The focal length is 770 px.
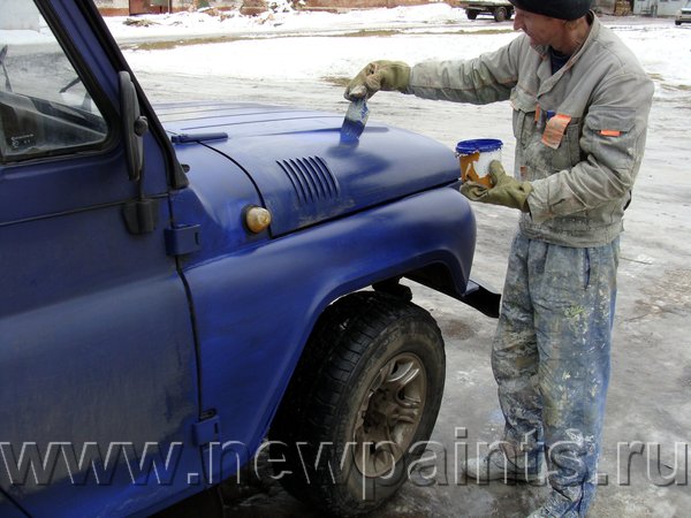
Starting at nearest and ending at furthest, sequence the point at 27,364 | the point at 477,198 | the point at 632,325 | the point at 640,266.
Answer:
the point at 27,364
the point at 477,198
the point at 632,325
the point at 640,266

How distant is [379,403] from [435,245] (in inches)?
24.2

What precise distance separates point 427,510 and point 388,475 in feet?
0.88

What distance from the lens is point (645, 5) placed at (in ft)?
147

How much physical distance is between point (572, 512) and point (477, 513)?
0.37 metres

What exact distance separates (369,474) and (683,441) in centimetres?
168

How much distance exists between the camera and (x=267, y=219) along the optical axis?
2.17m

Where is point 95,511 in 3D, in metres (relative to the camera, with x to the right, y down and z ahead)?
(-0.60, 0.61, 1.86)

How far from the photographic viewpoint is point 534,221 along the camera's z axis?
2.61 m

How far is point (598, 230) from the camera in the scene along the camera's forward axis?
271 cm

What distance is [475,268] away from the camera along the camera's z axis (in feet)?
18.7

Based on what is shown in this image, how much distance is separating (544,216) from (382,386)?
2.71 ft

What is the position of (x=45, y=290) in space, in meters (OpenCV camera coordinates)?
(-0.67, 0.07, 1.72)

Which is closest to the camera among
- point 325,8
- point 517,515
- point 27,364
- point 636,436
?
point 27,364

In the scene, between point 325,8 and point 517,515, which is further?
point 325,8

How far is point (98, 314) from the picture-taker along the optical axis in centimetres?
181

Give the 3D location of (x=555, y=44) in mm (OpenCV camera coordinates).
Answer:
(702, -718, 2582)

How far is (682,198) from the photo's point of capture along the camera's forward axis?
783cm

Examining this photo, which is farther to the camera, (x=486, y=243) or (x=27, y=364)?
(x=486, y=243)

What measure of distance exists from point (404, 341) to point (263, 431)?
0.71 metres

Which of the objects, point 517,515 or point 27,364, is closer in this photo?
point 27,364

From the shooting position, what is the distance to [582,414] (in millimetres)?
2869

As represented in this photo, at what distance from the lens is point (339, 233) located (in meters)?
2.44
